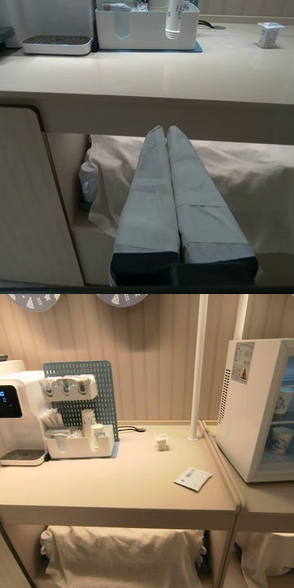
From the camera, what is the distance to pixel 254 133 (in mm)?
568

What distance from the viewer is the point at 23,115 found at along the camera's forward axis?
569mm

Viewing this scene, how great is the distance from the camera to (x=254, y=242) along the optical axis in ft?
2.698

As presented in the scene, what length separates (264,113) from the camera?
1.753 ft

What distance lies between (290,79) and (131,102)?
377mm

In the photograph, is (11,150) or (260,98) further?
(11,150)

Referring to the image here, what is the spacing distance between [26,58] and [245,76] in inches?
22.11

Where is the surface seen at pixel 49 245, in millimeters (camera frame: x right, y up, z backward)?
(-331, -337, -885)

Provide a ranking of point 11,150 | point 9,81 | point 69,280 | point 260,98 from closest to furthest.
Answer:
1. point 260,98
2. point 9,81
3. point 11,150
4. point 69,280

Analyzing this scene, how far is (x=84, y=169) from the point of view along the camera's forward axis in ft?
2.710

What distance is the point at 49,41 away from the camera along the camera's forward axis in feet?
2.390

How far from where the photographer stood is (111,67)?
65.5cm

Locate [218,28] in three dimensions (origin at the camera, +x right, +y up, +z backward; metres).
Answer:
(0.266, 0.441, -0.988)

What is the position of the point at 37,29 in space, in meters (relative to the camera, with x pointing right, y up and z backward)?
(-0.319, 0.342, -0.766)

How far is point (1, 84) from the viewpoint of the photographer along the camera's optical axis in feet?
1.872

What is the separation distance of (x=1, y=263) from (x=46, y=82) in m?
0.795

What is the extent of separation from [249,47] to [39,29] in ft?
2.062

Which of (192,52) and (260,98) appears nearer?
(260,98)

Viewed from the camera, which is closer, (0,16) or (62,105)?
(62,105)

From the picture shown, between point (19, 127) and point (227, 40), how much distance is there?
69.3cm

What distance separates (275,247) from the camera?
2.698 feet

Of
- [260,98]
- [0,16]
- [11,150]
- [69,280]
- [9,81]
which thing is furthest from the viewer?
[69,280]

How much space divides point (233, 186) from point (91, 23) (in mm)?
632
